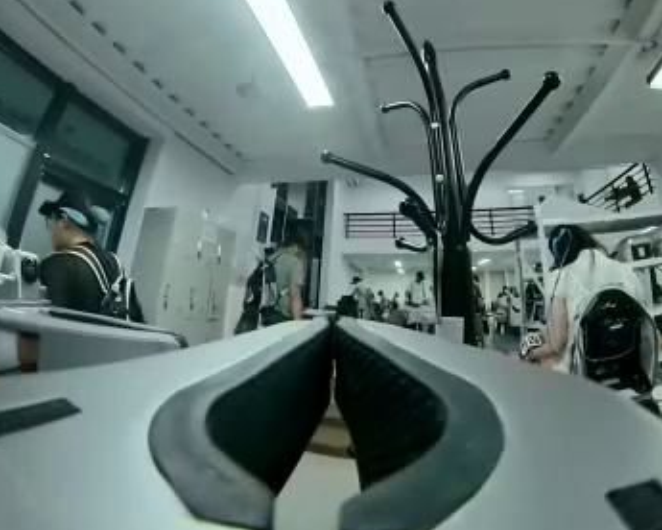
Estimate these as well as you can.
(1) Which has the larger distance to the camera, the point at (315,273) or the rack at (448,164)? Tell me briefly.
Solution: The point at (315,273), by depth.
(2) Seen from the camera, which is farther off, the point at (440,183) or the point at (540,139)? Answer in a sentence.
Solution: The point at (540,139) is further away.
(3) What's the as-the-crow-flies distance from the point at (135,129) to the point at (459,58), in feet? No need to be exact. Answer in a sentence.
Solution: It's about 10 feet.
